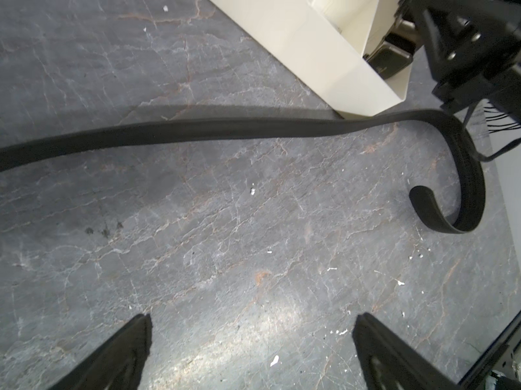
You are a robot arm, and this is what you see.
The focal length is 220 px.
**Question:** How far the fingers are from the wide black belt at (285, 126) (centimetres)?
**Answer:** 21 cm

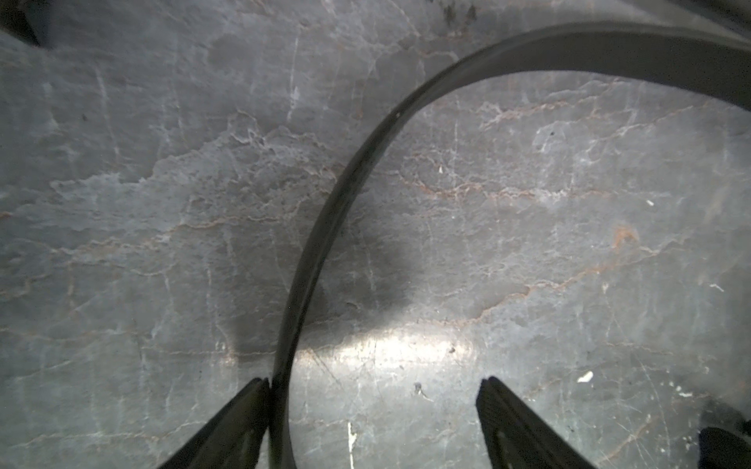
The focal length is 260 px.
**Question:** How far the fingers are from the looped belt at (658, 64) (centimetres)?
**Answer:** 21 cm

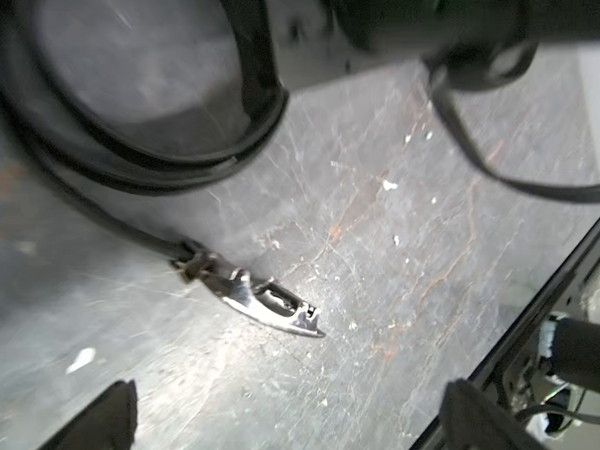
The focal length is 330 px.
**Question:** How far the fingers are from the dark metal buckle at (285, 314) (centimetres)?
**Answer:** 9 cm

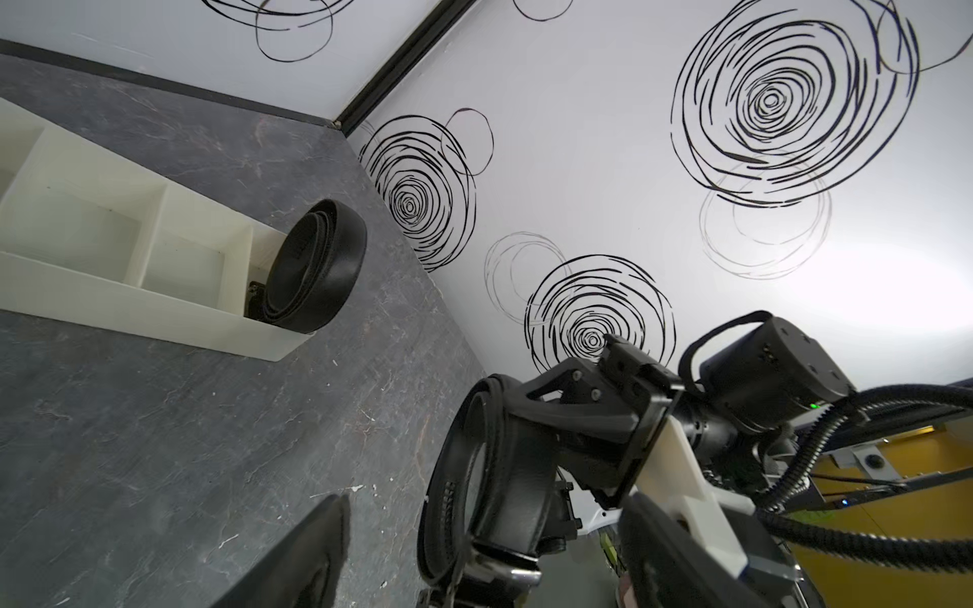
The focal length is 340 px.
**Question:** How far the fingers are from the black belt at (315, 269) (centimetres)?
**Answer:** 29 cm

